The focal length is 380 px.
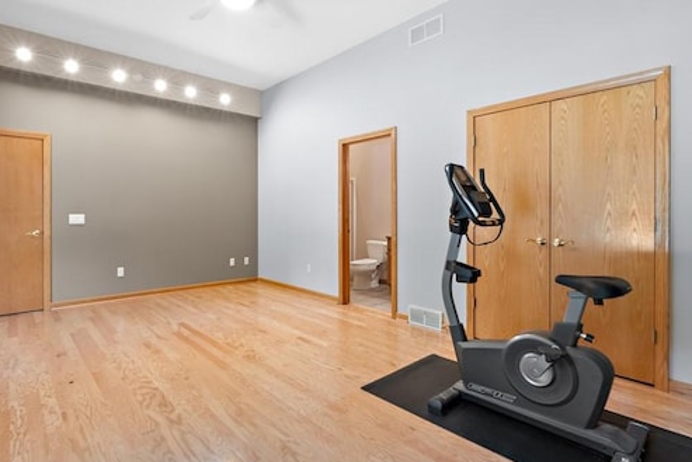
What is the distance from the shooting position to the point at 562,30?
114 inches

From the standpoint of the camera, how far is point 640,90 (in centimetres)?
262

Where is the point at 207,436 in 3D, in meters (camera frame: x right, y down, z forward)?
(-0.71, 1.04, 1.89)

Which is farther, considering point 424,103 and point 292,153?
point 292,153

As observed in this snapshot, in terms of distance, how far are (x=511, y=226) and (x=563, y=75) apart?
3.87ft

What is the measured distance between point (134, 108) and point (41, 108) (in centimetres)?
101

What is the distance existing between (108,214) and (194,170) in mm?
1293

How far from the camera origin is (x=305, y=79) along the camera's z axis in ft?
16.6

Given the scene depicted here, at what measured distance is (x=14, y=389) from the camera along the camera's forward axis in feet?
7.32

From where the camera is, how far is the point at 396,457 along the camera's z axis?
1809mm

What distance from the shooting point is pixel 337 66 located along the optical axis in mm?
4597

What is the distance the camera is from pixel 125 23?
3.57 meters

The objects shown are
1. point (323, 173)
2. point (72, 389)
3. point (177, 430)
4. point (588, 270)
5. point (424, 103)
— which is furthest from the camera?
point (323, 173)

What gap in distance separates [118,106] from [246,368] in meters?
3.84

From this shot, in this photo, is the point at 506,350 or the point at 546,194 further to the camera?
the point at 546,194

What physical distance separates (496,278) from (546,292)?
382 mm

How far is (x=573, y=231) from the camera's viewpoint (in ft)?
9.54

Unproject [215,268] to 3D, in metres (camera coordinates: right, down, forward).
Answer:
(-1.99, 0.57, 5.54)

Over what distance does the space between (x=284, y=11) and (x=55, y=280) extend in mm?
3909

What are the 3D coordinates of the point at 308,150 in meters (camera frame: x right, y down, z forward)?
(-0.53, -1.09, 5.06)

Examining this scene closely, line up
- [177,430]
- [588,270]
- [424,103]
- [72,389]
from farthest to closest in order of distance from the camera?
[424,103] → [588,270] → [72,389] → [177,430]

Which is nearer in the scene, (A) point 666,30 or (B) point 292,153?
(A) point 666,30

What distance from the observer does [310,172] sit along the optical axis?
16.6 ft
